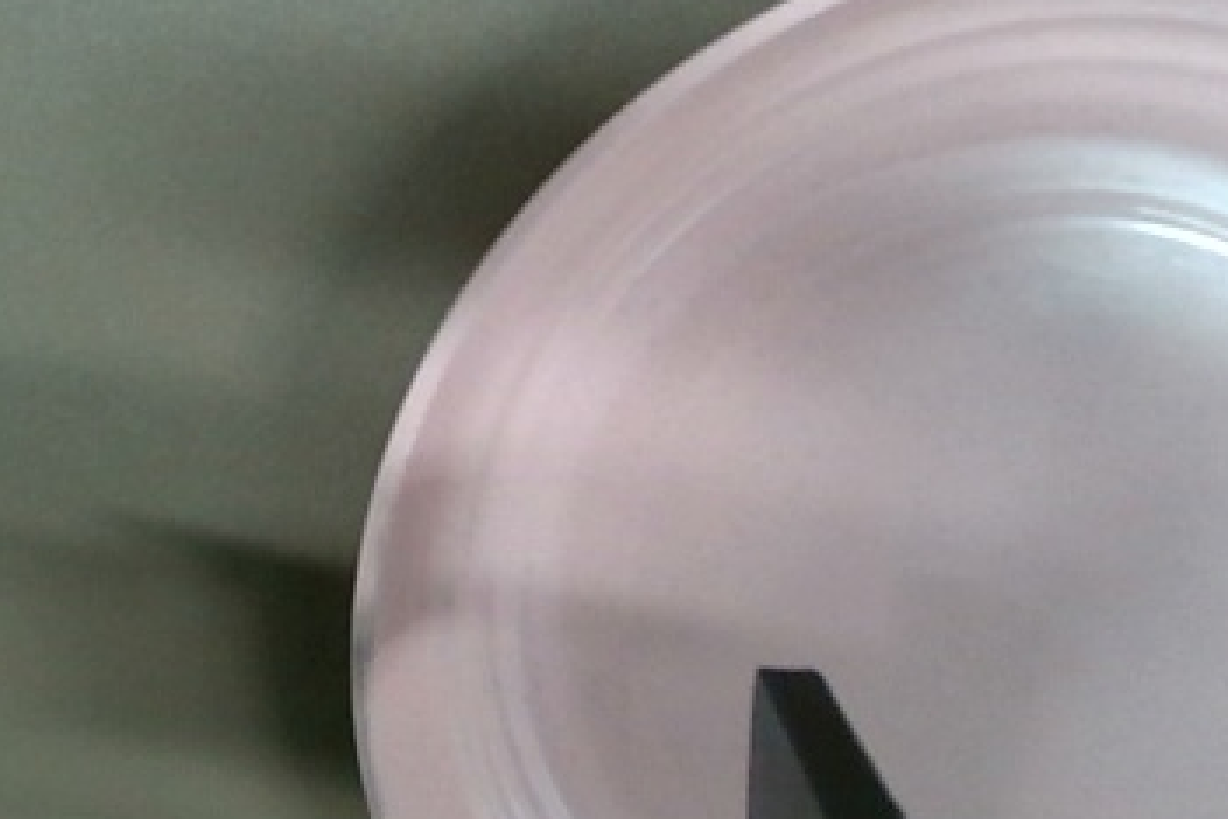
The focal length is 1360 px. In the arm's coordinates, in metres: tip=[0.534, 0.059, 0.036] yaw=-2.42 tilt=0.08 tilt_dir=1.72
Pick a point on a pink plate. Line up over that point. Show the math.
Pink plate: at (988, 463)
Where the gripper would land: (369, 655)
Gap right in the picture ≈ 0.089 m
Gap up in the picture ≈ 0.021 m
Picture right, in the arm's axes = (cos(yaw), sin(yaw)) = (cos(-2.42), sin(-2.42)) = (-0.751, -0.661)
Picture up, in the arm's axes = (-sin(yaw), cos(yaw)) = (0.661, -0.751)
Move = gap right × picture right + gap up × picture up = 0.089 × (-0.751, -0.661) + 0.021 × (0.661, -0.751) = (-0.053, -0.075) m
Target = tip + move = (0.534, 0.059) + (-0.053, -0.075) = (0.481, -0.016) m
Length of the move = √((-0.053)² + (-0.075)²) = 0.092 m
Lined up before moving (within 0.02 m)? 0.092 ≥ 0.02, so no
